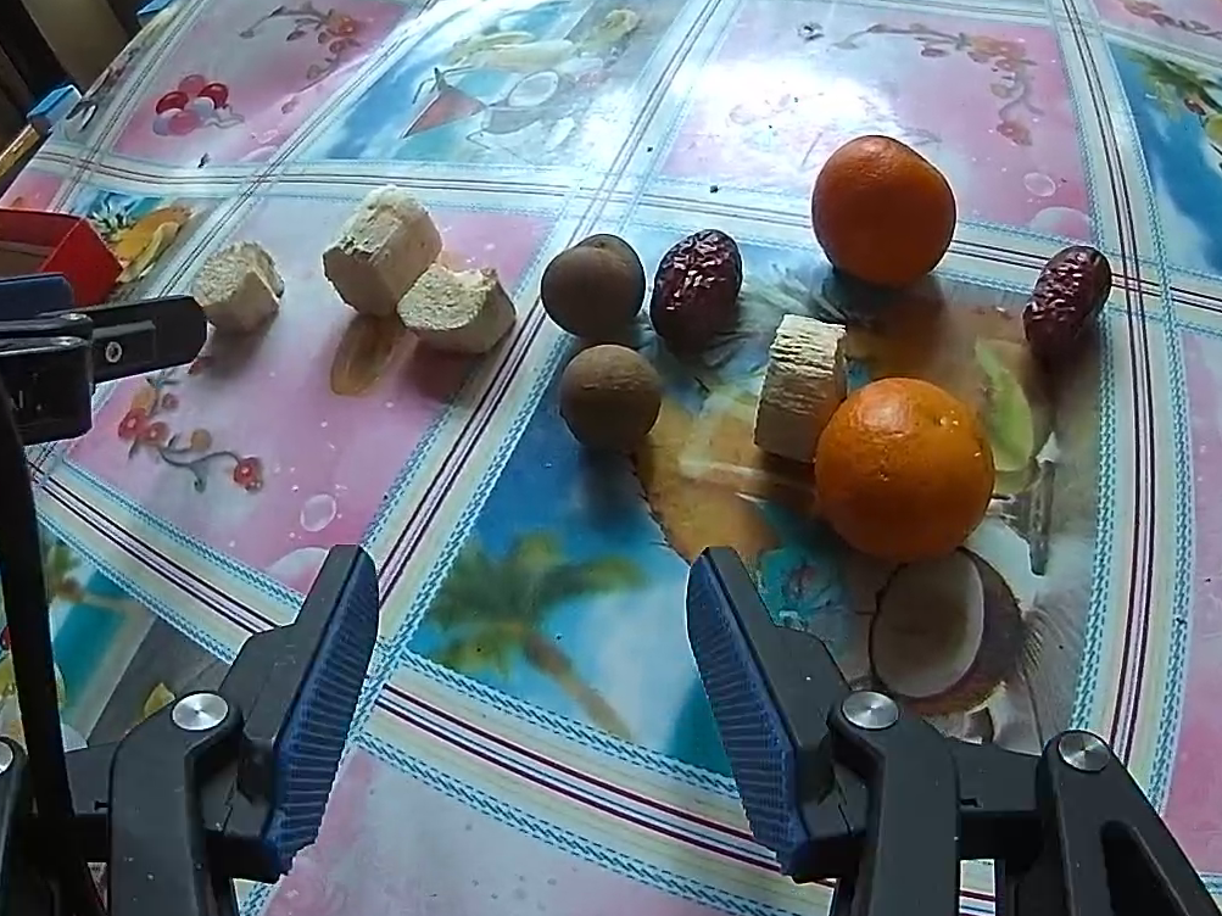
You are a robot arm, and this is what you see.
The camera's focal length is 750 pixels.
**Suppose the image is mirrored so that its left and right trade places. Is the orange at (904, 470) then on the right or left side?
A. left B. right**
A. left

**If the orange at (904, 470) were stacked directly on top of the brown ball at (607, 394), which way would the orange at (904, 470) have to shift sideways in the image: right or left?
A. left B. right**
A. left

